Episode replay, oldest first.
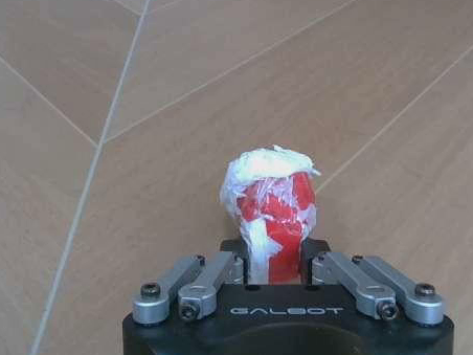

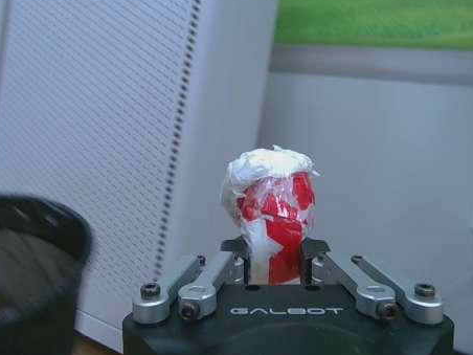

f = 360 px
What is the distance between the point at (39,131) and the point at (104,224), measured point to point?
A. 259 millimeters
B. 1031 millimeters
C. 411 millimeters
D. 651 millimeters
A. 259 millimeters
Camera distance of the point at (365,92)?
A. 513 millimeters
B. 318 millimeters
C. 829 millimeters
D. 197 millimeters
C. 829 millimeters
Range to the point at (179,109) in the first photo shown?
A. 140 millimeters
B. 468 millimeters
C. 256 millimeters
C. 256 millimeters
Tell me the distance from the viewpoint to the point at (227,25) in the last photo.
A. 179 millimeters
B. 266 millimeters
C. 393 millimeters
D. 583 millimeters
D. 583 millimeters
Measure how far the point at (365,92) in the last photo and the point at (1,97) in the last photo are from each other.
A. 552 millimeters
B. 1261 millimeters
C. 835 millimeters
C. 835 millimeters
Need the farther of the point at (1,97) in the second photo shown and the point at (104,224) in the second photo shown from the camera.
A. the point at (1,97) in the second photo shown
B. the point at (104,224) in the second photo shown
A. the point at (1,97) in the second photo shown
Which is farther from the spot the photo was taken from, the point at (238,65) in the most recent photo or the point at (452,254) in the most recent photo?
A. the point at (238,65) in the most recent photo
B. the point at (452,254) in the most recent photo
B. the point at (452,254) in the most recent photo
